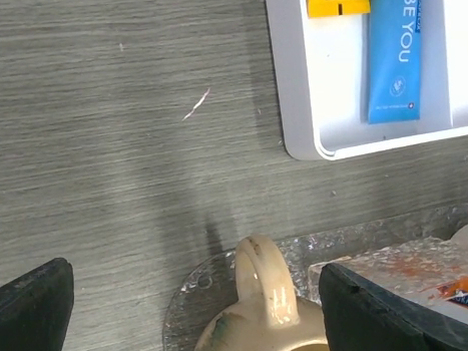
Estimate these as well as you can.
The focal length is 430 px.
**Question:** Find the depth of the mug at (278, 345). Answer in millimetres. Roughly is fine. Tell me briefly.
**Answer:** Along the camera's viewing axis, the mug at (278, 345) is 207 mm out.

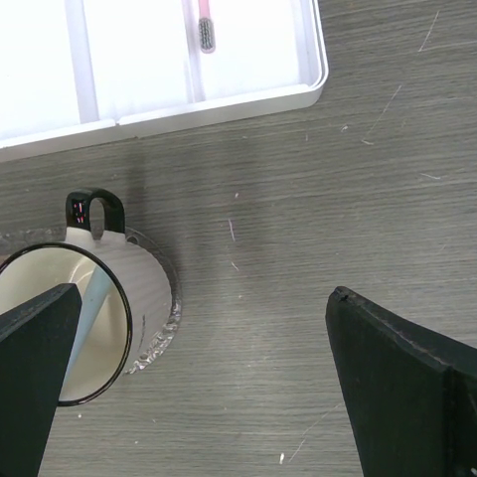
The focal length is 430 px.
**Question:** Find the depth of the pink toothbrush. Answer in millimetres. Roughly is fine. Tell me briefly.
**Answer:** Along the camera's viewing axis, the pink toothbrush is 304 mm out.

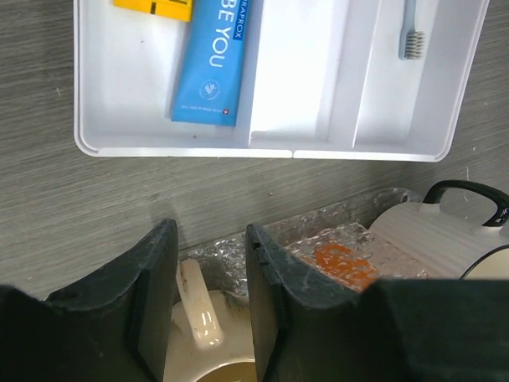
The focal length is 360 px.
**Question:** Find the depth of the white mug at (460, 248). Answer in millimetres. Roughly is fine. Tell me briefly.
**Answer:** Along the camera's viewing axis, the white mug at (460, 248) is 248 mm out.

